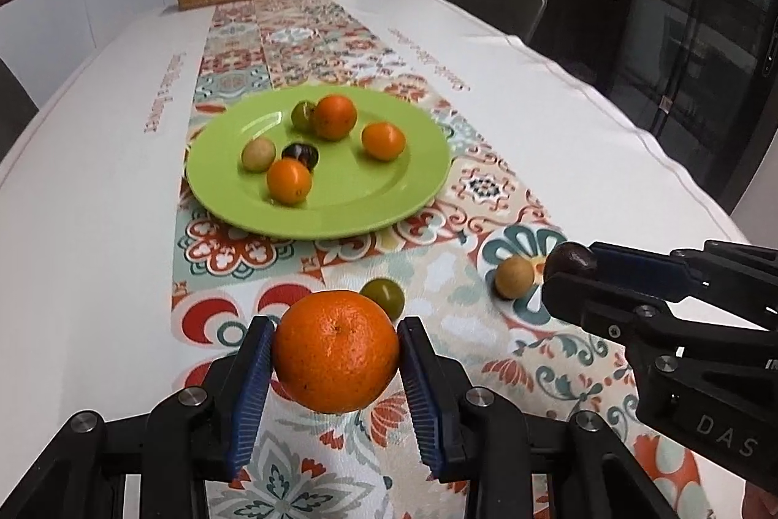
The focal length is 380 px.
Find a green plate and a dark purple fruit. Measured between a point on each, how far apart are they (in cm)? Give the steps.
Green plate: at (358, 194), depth ≈ 28.2 cm
Dark purple fruit: at (569, 257), depth ≈ 13.5 cm
Gap in the image plane ≈ 8.9 cm
Depth gap = 28.2 - 13.5 = 14.7 cm
Total distance = √(gap in the image plane² + depth gap²) = √(8.9² + 14.7²) = 17.2 cm
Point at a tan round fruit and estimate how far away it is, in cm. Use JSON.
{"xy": [515, 274], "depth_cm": 20.8}
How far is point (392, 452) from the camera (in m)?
0.160
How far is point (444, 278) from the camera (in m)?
0.234
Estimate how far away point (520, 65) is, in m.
0.514
